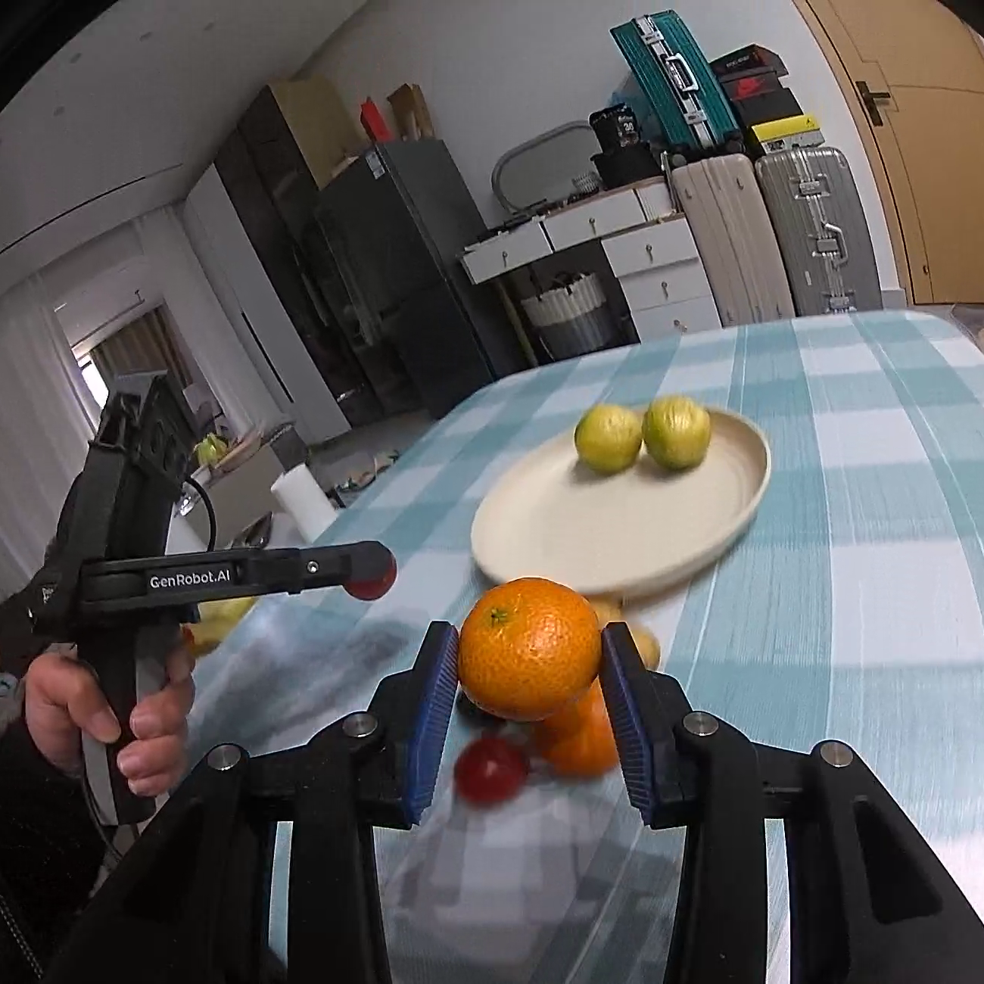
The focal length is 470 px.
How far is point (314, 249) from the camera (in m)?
2.085
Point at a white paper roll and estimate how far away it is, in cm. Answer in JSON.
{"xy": [297, 490], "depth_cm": 68.8}
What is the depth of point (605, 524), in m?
0.292
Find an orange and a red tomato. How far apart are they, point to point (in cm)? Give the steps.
Orange: pixel (528, 640), depth ≈ 11.4 cm
Red tomato: pixel (490, 770), depth ≈ 15.9 cm
Offset in the image plane ≈ 6.6 cm
Depth offset = 15.9 - 11.4 = 4.5 cm
Straight-line distance = √(offset in the image plane² + depth offset²) = √(6.6² + 4.5²) = 8.0 cm
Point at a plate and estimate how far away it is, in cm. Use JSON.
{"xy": [629, 534], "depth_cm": 27.2}
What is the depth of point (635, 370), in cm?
51.5
